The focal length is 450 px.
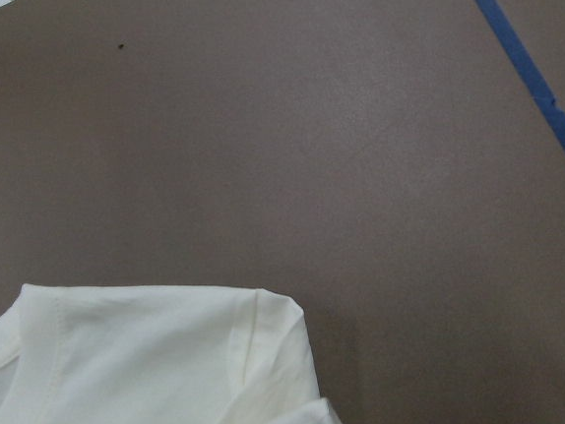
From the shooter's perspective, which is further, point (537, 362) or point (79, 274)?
point (79, 274)

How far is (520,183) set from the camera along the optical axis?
22.8 cm

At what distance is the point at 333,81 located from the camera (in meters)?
0.27

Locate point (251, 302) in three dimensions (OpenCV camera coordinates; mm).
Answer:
(-16, 47, 234)

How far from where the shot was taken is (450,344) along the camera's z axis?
21.1cm

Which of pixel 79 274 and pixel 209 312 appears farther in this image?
pixel 79 274

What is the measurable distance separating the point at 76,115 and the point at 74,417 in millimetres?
180

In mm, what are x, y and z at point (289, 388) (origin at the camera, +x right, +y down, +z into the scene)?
(3, 78, 201)

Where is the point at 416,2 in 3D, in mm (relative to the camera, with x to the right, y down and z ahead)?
(80, -125, 272)

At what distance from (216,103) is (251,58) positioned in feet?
0.12

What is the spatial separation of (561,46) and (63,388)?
324 mm

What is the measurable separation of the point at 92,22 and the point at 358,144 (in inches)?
8.12

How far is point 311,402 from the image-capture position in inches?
7.03

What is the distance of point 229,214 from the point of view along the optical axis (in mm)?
254

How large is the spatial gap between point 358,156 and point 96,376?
0.18 meters

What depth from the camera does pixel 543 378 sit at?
0.654ft

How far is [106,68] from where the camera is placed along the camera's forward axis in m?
0.30

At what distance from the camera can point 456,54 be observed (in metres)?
0.26

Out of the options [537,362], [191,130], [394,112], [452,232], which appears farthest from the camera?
[191,130]

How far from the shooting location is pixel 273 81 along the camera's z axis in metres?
0.27

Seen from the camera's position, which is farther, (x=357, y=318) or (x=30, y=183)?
(x=30, y=183)

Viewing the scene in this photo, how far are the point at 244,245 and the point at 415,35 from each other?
15.7 centimetres

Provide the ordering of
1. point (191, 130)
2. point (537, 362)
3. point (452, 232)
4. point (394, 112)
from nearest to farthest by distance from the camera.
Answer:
point (537, 362) → point (452, 232) → point (394, 112) → point (191, 130)
